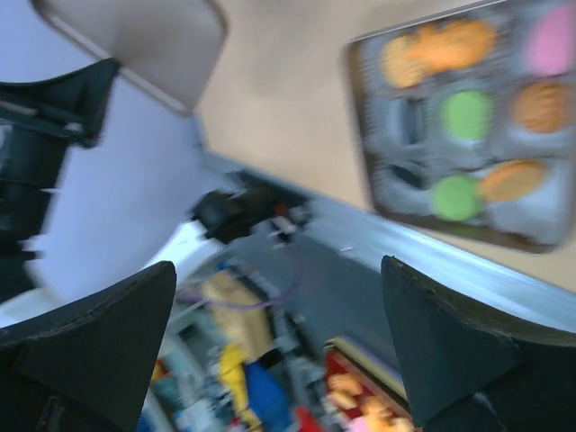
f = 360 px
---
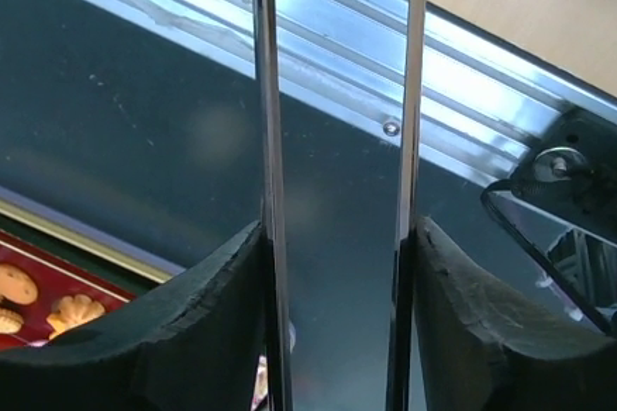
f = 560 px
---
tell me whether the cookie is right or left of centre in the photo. Left.
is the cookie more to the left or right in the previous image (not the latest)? Right.
